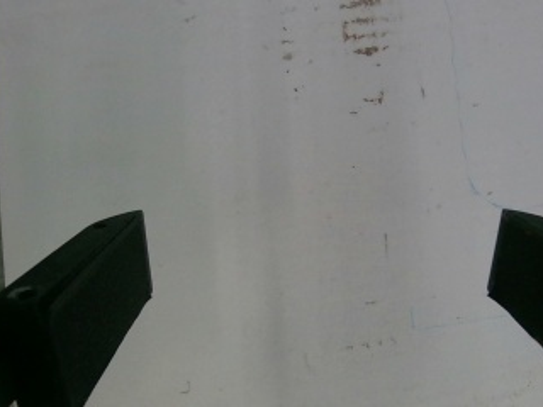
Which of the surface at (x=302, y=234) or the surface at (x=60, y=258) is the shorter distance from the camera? the surface at (x=60, y=258)
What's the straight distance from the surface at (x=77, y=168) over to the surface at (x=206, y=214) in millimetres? around 84 millimeters
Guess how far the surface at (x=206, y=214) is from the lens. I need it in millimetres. around 237 millimeters
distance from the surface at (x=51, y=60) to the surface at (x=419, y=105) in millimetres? around 241 millimeters
